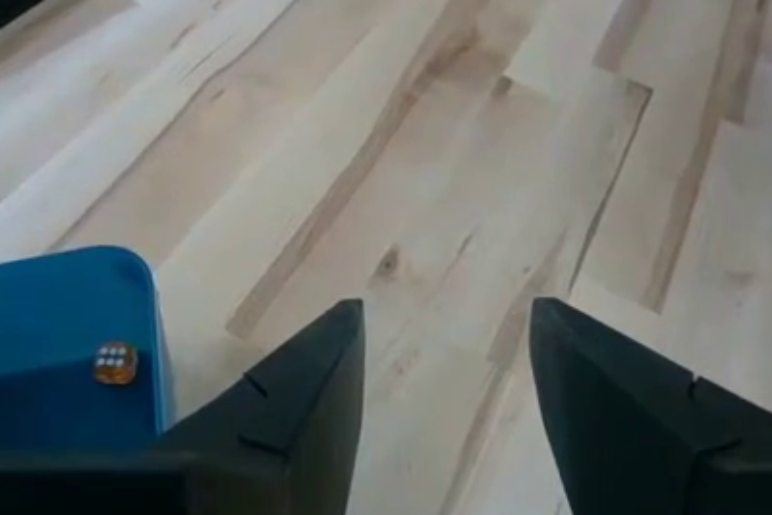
* **planar fingertip move to the small orange die (m):** left by 0.12; down by 0.09
* **the small orange die axial distance ahead of gripper (m):** 0.12
